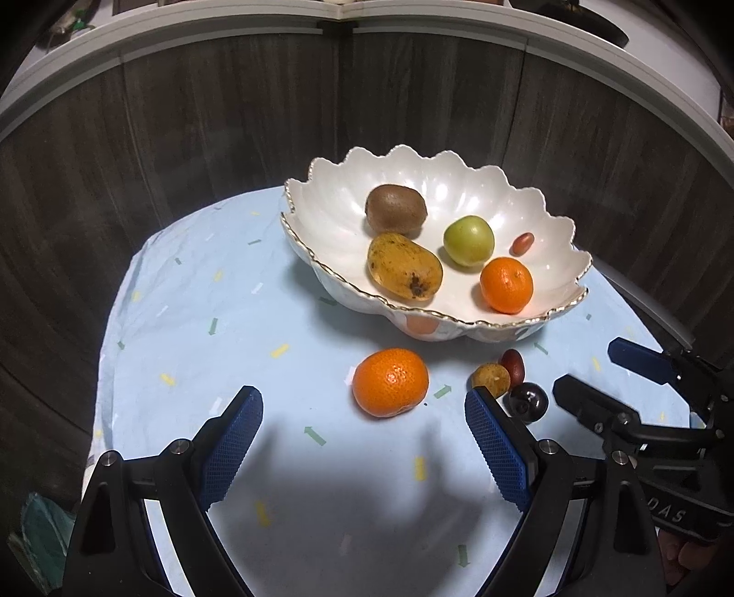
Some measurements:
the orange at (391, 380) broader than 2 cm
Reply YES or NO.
YES
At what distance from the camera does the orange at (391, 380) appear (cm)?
14.6 cm
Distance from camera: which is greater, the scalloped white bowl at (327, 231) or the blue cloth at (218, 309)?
the scalloped white bowl
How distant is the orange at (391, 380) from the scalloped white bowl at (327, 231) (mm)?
169 mm
